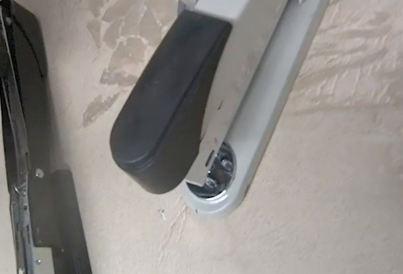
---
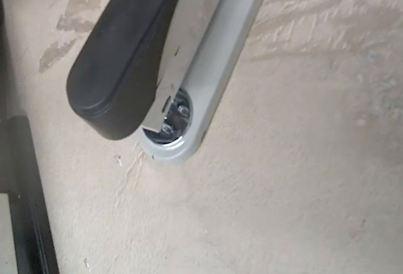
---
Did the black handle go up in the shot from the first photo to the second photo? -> yes
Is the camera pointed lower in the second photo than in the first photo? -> yes
